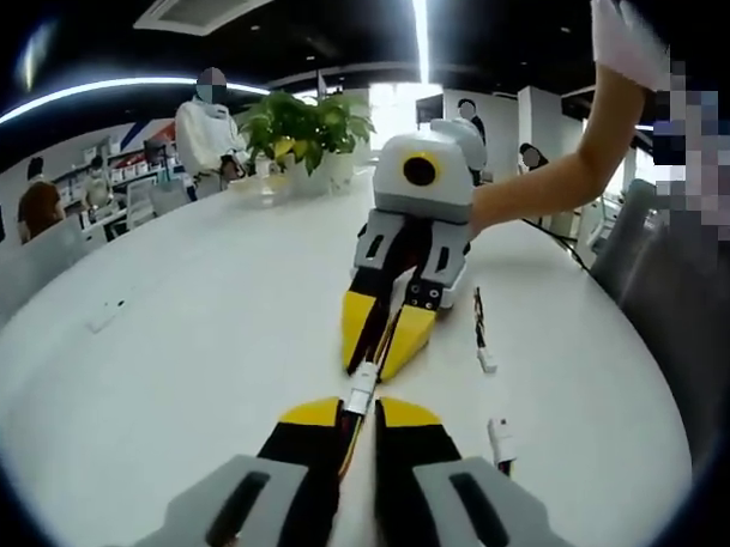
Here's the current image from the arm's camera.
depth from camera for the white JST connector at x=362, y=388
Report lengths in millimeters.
125

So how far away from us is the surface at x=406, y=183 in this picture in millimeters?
173

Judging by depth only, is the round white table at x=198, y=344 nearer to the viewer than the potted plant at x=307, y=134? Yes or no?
Yes

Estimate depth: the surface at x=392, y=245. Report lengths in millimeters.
187

